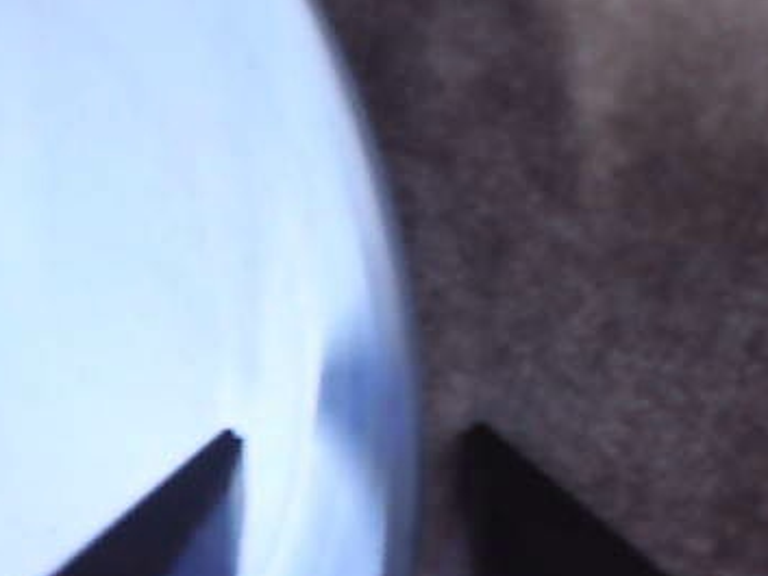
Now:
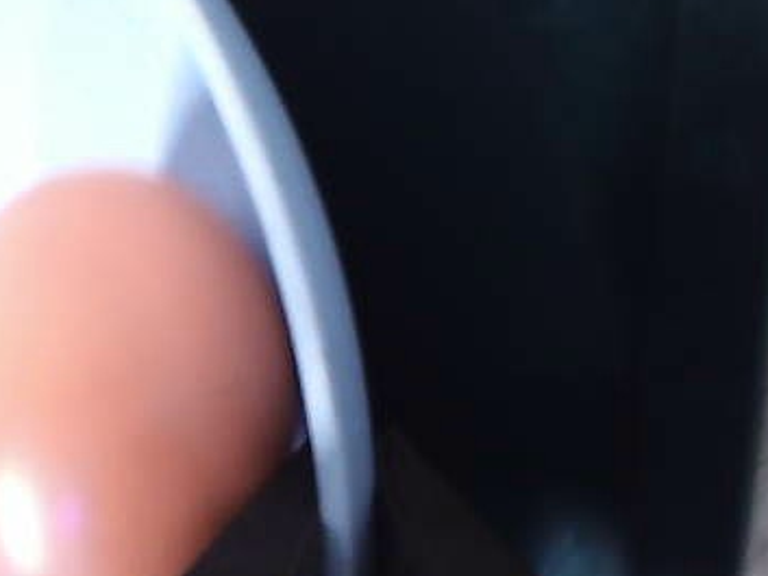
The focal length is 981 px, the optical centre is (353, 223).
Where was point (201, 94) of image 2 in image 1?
out of view
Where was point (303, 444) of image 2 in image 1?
on the gripper
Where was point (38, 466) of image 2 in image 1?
out of view
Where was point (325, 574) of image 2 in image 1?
on the gripper
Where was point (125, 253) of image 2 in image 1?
out of view
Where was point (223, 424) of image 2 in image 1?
out of view
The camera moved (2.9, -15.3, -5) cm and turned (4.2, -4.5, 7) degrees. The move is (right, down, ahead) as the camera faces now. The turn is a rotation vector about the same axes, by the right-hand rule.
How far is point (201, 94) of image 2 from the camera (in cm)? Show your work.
In image 1: out of view, so can't triangulate
Estimated depth ≈ 12.5 cm
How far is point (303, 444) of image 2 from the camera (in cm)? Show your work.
In image 1: it moves with the camera, so can't triangulate
Estimated depth ≈ 11.0 cm
